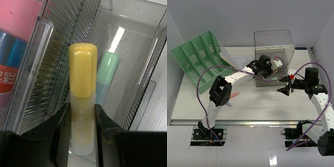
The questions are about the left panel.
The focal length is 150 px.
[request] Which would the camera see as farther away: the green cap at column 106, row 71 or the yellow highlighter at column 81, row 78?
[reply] The green cap
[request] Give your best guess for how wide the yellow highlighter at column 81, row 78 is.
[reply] Around 23 millimetres
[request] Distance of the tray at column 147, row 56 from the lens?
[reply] Around 220 millimetres
